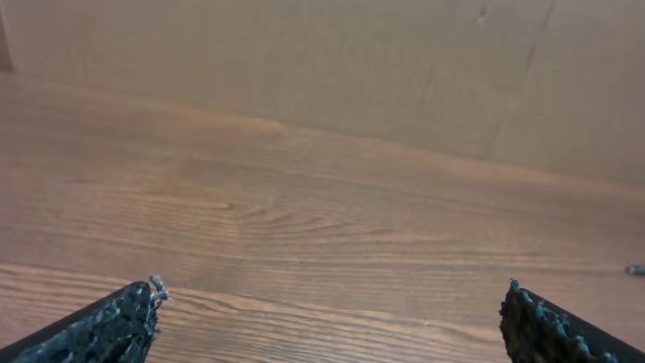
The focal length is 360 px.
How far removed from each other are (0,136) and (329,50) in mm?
444

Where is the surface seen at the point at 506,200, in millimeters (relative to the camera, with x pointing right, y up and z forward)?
(270, -28, 517)

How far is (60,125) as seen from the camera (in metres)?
0.48

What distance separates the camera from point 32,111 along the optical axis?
50.0cm

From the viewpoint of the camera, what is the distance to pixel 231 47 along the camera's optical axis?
56.9 centimetres

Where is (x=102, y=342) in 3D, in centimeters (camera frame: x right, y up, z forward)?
(-4.6, -3.4, 7.6)

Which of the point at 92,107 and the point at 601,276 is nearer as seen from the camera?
the point at 601,276

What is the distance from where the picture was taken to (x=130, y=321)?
8.6 centimetres

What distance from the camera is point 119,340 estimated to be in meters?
0.08

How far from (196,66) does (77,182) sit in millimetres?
277

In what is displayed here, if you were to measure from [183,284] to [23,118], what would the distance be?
374 millimetres

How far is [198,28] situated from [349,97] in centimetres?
26.1

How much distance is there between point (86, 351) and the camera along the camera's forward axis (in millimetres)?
72

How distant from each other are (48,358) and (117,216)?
13.00 inches

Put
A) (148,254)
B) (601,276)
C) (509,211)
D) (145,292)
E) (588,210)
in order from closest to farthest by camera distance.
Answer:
(145,292) → (148,254) → (601,276) → (509,211) → (588,210)

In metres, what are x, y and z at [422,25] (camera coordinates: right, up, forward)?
(0.153, 0.238, 0.539)

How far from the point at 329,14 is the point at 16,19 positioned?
48.6 cm

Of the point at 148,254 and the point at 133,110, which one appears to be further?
the point at 133,110

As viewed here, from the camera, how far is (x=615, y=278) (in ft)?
1.32

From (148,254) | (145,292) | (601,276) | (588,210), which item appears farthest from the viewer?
(588,210)

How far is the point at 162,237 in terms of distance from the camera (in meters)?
0.34

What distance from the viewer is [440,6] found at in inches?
20.64

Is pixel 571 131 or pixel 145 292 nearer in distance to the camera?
pixel 145 292
